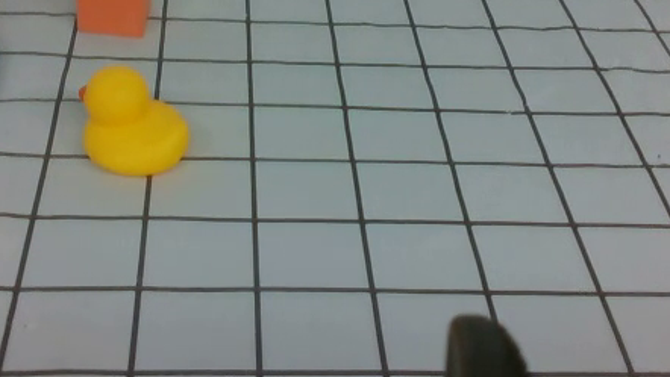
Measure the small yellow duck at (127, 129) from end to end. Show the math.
True span ≈ 4.9 cm
Opposite edges: (85, 86), (167, 169)
Span in pixels = √((167 − 85)² + (169 − 86)²) = 117 px
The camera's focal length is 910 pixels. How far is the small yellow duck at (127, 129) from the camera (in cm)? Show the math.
Depth = focal length × true span ÷ span in pixels = 910 × 4.9 ÷ 117 = 38.1 cm
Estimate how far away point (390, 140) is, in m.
0.420
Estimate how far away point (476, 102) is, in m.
0.446
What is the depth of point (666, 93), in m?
0.465
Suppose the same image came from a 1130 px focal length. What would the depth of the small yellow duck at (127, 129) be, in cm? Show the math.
Depth = focal length × true span ÷ span in pixels = 1130 × 4.9 ÷ 117 = 47.3 cm
